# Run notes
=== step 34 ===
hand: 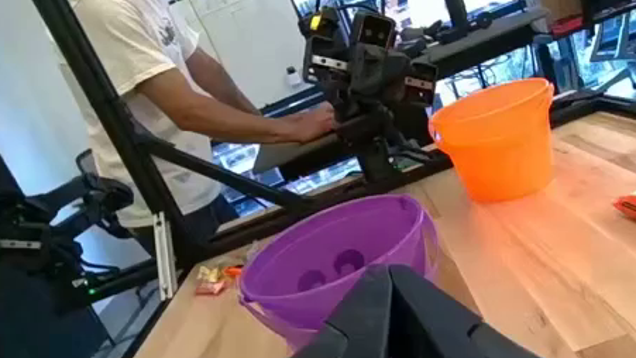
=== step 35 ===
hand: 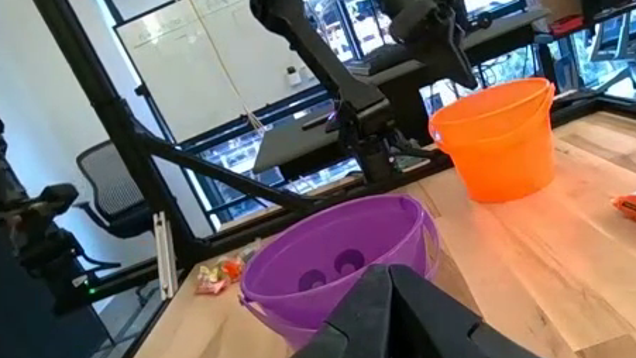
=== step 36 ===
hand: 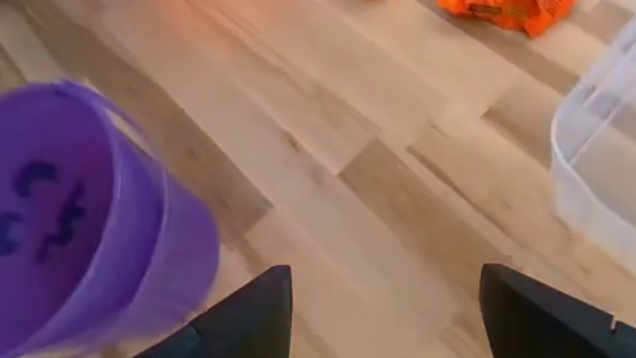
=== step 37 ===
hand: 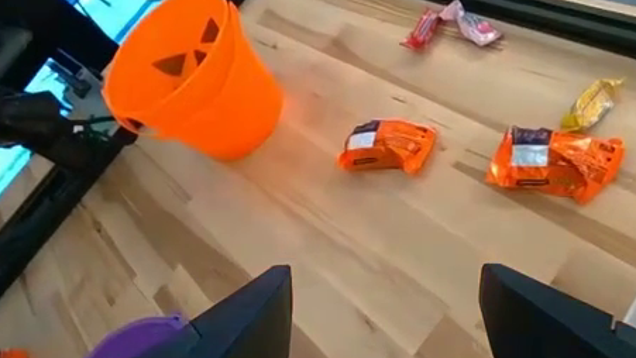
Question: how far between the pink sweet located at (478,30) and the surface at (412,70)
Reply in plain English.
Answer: My estimate is 0.2 feet.

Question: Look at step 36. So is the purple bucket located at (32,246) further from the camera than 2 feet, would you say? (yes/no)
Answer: No

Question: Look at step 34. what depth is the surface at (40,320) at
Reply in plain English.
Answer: Around 8.3 feet.

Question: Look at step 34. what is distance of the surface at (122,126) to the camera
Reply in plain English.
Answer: Estimated at 2.4 feet.

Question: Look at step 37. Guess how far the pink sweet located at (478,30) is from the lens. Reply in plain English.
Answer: Roughly 1.3 feet.

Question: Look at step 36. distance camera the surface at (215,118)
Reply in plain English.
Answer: Roughly 1.2 feet.

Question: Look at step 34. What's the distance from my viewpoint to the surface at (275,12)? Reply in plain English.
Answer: It's 11.0 feet away.

